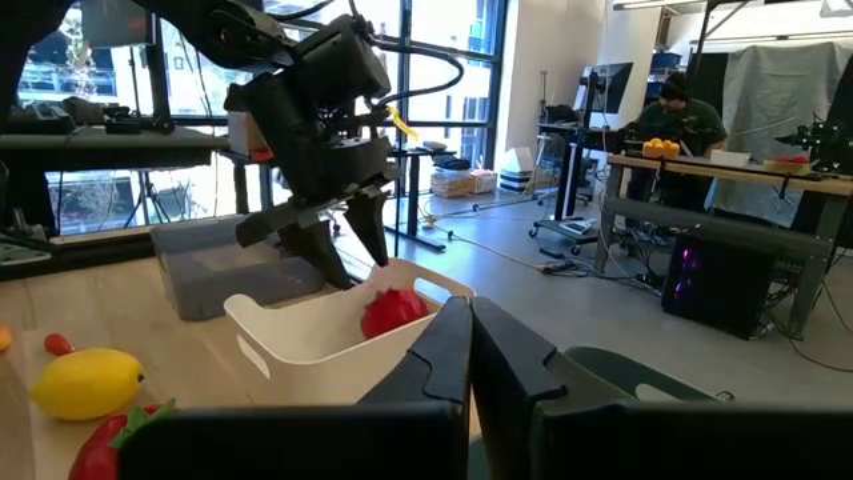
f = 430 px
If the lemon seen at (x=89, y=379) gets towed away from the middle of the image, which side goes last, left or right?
Right

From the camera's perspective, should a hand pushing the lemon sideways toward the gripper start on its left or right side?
Left

